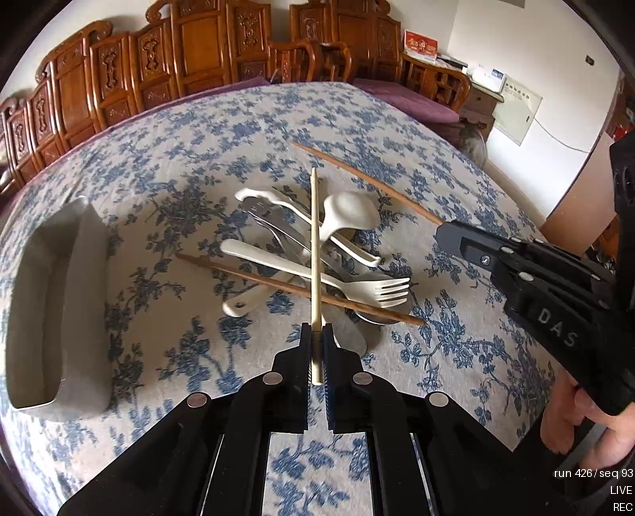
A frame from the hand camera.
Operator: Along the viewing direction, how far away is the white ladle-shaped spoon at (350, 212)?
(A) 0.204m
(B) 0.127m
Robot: A
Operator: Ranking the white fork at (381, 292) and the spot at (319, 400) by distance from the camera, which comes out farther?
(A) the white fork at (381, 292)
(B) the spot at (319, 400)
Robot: A
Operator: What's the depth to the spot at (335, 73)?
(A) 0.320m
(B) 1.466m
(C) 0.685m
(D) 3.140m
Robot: C
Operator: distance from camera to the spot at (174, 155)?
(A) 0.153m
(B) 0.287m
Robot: B
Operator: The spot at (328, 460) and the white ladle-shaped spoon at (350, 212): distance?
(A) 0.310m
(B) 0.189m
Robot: B
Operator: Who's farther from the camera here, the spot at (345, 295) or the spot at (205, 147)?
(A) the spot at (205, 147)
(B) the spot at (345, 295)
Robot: A
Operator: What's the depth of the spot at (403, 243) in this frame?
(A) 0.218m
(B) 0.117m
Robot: A
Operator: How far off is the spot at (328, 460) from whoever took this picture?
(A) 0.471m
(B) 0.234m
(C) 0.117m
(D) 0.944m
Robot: C
